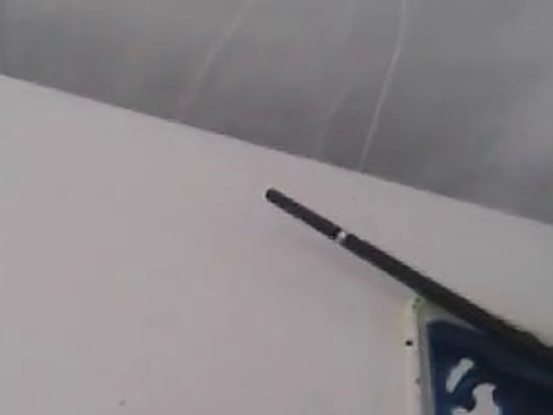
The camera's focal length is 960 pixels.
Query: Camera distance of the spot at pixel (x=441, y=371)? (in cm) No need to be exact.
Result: 52
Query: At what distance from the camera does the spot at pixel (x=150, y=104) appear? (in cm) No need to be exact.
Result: 81
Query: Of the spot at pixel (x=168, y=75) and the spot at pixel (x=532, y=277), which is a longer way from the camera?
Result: spot at pixel (x=168, y=75)
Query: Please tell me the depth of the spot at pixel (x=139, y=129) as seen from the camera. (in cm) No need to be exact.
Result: 71
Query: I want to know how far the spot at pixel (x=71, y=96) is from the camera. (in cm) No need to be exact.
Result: 74
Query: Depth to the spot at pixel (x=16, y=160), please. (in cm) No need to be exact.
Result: 61
